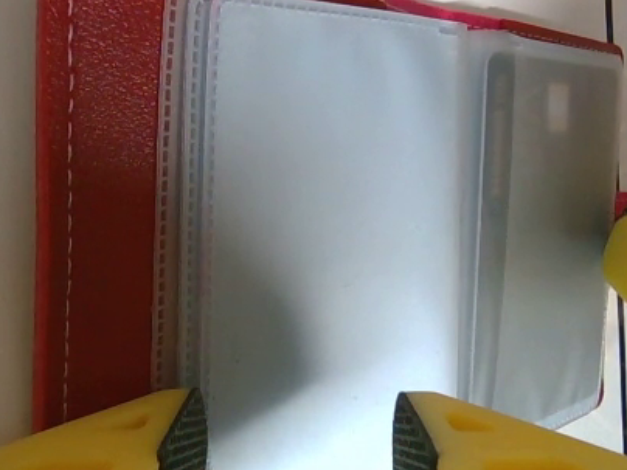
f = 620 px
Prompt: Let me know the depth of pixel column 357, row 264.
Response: It's about 11cm away.

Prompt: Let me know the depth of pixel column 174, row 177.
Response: It's about 9cm away.

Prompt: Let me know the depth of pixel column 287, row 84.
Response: It's about 9cm away.

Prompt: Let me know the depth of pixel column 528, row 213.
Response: It's about 14cm away.

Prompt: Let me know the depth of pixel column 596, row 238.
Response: It's about 16cm away.

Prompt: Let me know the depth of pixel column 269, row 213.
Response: It's about 9cm away.

